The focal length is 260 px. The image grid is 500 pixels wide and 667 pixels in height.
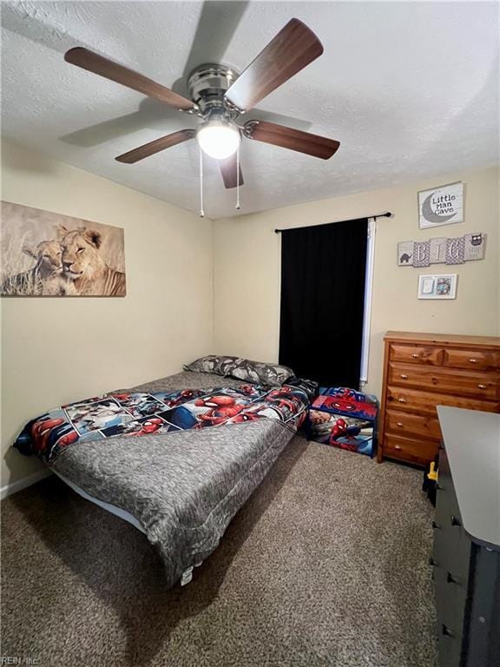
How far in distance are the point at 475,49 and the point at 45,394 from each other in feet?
10.9

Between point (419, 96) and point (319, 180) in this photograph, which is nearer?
point (419, 96)

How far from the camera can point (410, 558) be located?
1.44m

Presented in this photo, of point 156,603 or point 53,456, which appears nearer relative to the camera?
point 156,603

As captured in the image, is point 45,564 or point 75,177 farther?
point 75,177

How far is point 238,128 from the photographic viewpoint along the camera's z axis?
4.33 ft

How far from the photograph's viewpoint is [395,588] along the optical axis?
1287mm

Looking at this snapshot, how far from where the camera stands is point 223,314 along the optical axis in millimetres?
3617

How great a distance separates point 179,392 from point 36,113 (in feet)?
7.19

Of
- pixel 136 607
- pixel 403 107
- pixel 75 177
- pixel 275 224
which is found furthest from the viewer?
pixel 275 224

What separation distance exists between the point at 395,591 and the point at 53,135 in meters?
3.37

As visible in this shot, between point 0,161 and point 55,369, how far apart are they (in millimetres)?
1537

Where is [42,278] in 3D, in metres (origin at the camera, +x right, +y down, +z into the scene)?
(-1.62, -0.43, 2.00)

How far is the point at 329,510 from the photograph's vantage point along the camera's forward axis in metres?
1.77

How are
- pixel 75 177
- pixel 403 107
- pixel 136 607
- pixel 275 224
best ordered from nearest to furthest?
pixel 136 607 < pixel 403 107 < pixel 75 177 < pixel 275 224

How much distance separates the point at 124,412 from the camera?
2012mm

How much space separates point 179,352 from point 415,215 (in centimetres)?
290

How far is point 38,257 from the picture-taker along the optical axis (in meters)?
1.97

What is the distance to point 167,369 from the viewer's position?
311cm

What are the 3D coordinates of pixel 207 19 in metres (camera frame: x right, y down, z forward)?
(-0.17, -1.23, 1.01)

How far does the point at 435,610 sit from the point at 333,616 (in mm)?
477

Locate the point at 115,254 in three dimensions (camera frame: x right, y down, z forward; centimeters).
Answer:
(-129, -76, 245)

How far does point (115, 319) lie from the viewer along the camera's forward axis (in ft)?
8.31
